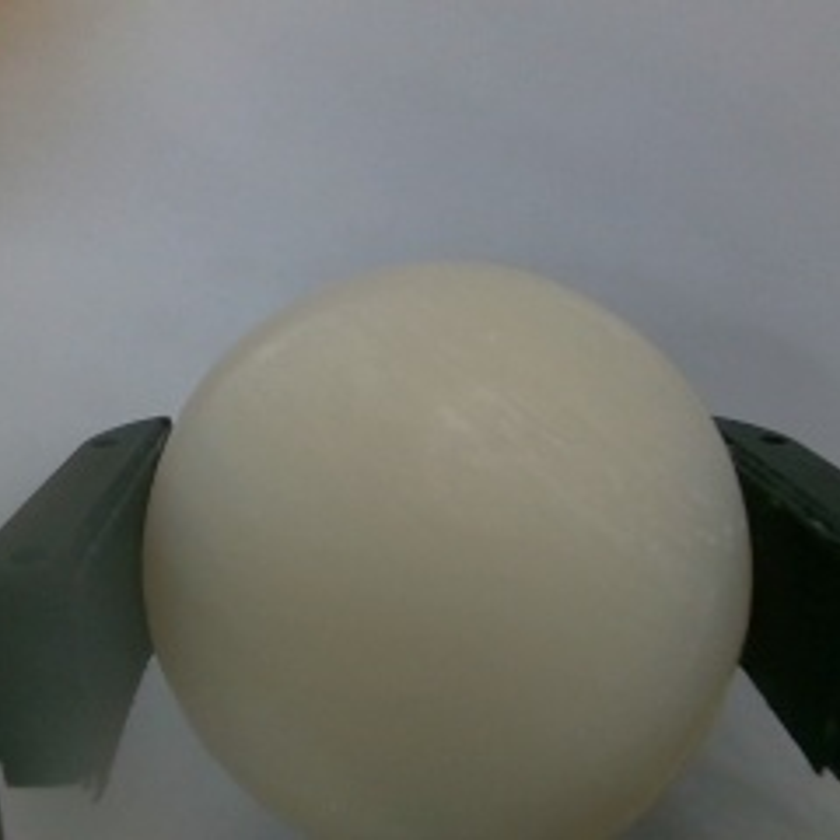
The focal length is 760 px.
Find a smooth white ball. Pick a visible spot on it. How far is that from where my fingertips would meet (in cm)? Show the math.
Where the fingertips would meet: at (422, 463), depth ≈ 11.2 cm
Smooth white ball: at (449, 554), depth ≈ 7.2 cm
Ahead = object depth − fingertip depth = 7.2 − 11.2 = -4.0 cm
Right of the fingertips ≈ -0.1 cm
Down from the fingertips ≈ 0.6 cm
Straight-line distance = √(ahead² + right² + down²) = √((-4.0)² + (-0.1)² + 0.6²) = 4.0 cm
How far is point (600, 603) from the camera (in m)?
0.071
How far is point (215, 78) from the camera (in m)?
0.161
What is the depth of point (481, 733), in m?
0.071
